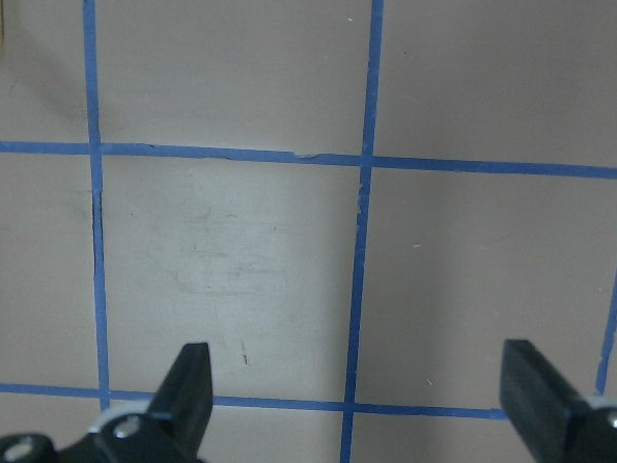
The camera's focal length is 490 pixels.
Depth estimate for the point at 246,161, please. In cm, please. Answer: 42.8
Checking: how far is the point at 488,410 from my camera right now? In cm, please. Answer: 46.6
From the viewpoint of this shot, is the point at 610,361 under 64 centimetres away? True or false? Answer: True.
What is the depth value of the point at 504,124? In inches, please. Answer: 16.3
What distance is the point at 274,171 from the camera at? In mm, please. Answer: 429
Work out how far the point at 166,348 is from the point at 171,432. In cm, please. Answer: 37.7
